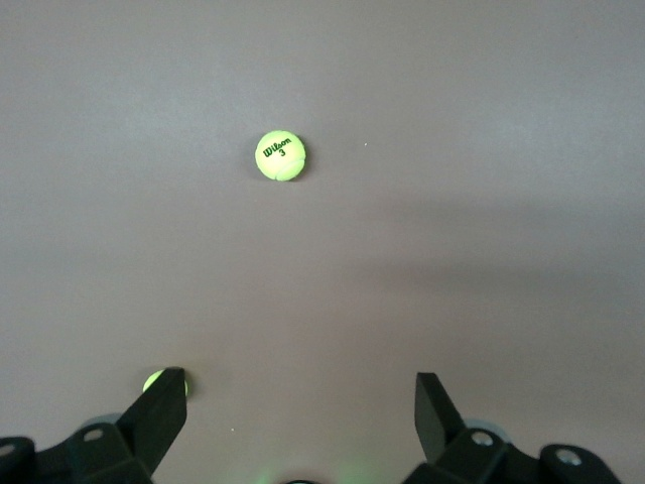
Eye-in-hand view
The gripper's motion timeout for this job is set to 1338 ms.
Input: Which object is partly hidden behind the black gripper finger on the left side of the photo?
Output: A yellow-green ball is partly hidden behind the left gripper finger.
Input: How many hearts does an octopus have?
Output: Three hearts
Input: Checking: how far is the spot at pixel (308, 308) from my camera right now? (Unit: centimeters) Answer in a sentence.
Output: The camera depth at the spot at pixel (308, 308) is 62.9 cm.
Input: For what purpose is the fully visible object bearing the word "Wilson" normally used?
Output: It is normally used for playing tennis.
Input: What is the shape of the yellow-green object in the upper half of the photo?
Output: Round, like a sphere
Input: what is distance of the spot at pixel (575, 393) to the camera
(Unit: centimeters) Answer in a sentence.
Output: In this image, the depth of the spot at pixel (575, 393) is roughly 65.5 cm.
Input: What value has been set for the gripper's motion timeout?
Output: 1338 ms
Input: How do the spot at pixel (408, 402) and the ball seen at (280, 155) compare, which is closer to the camera? Answer in a sentence.
Output: Of the spot at pixel (408, 402) and the ball seen at (280, 155), nearest the camera position is the ball seen at (280, 155).
